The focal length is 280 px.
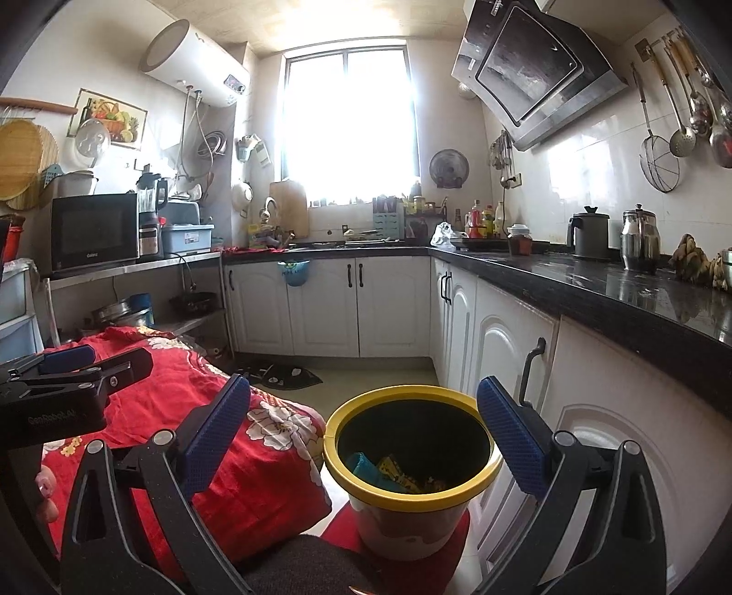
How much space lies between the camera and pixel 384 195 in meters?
1.954

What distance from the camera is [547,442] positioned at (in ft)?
0.209

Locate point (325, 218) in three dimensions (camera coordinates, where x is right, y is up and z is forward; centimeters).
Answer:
(-29.4, 62.1, 204.8)

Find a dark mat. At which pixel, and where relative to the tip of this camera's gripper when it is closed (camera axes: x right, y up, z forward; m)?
(284, 378), offset (-0.469, -0.418, 1.435)

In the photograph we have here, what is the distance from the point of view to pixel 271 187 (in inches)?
78.76

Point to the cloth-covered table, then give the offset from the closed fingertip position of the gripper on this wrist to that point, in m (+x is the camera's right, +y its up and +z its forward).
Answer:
(256, 458), offset (-0.118, -0.135, 0.126)

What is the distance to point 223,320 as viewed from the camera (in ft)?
5.393

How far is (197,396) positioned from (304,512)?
25.1 cm

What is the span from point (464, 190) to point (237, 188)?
166.8 centimetres

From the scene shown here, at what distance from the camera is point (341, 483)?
28.7cm

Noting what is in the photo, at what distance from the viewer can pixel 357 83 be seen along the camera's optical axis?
1876 millimetres

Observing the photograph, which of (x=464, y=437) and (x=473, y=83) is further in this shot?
(x=473, y=83)

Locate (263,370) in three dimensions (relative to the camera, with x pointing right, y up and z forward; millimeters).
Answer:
(-628, -431, 1639)

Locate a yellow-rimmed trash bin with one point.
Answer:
[412, 492]

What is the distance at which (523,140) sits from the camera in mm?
1084

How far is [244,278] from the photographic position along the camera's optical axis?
1.610 metres

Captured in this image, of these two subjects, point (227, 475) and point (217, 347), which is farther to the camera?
point (217, 347)

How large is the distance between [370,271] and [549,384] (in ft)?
4.158

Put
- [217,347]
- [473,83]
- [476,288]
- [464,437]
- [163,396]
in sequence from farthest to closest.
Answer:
[217,347]
[473,83]
[476,288]
[464,437]
[163,396]

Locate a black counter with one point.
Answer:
(618, 289)

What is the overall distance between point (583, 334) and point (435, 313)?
1.194 m
